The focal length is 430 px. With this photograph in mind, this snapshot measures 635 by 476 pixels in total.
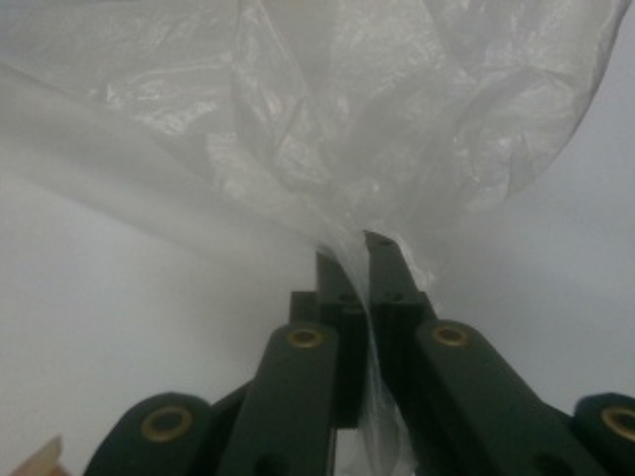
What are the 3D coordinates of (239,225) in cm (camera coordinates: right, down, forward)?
(-3.1, -0.5, 17.1)

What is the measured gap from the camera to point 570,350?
158 millimetres

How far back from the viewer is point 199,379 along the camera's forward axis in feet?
0.486

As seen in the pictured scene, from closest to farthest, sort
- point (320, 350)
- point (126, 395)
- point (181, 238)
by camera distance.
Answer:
point (320, 350) < point (126, 395) < point (181, 238)

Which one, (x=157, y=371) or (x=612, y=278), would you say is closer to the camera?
(x=157, y=371)

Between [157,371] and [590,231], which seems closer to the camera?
[157,371]

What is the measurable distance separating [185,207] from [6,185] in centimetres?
7.4

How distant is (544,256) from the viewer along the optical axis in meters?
0.172

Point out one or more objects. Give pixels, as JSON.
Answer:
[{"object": "film", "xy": [362, 127]}]

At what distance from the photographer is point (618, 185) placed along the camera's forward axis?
18.7cm

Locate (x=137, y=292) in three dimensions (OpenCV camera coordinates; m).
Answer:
(-0.066, 0.020, 0.159)

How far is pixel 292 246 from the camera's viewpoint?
169 mm

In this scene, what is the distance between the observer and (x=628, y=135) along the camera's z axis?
7.78 inches

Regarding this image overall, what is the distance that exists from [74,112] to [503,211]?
19.0cm

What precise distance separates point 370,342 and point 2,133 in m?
0.188

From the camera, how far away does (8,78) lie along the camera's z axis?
195 millimetres

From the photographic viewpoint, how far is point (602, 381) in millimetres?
154

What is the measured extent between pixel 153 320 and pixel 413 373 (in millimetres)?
113
